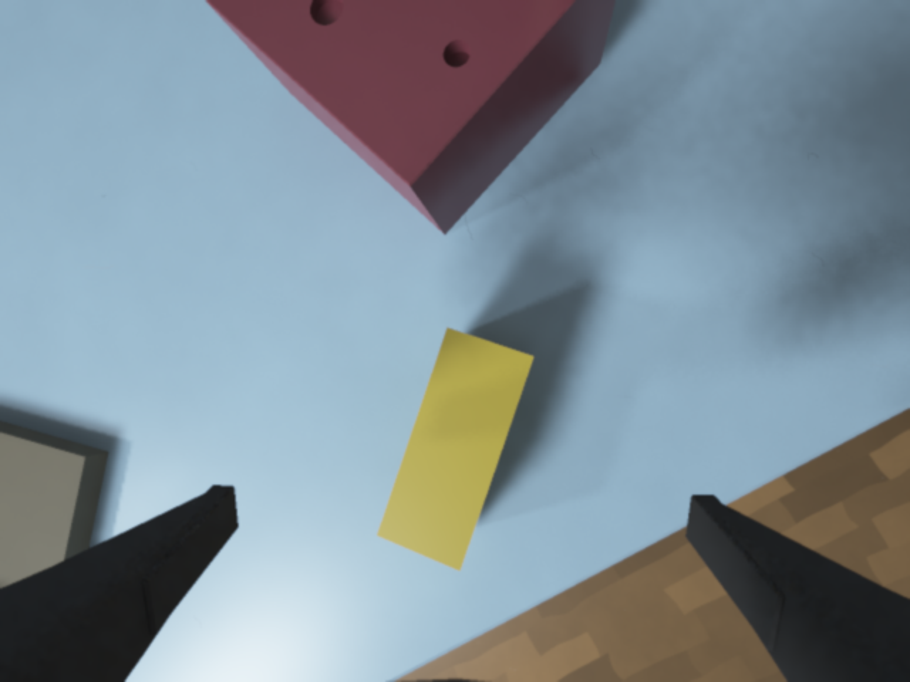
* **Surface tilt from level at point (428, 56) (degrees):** 0
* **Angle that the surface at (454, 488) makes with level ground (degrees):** 0
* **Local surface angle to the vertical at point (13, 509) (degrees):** 90
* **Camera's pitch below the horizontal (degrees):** 81
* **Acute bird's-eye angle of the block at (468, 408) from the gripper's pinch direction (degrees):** 72
